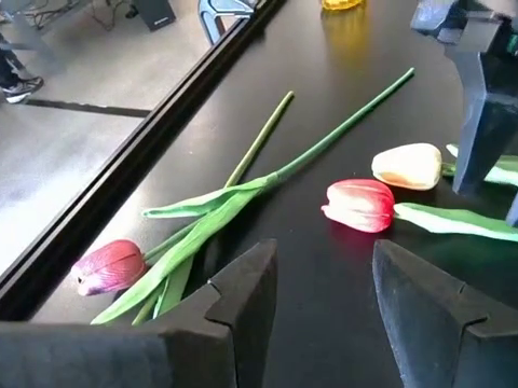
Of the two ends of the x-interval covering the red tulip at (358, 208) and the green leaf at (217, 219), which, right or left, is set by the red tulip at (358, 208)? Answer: right
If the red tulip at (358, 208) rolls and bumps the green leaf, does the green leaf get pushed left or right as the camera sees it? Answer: left
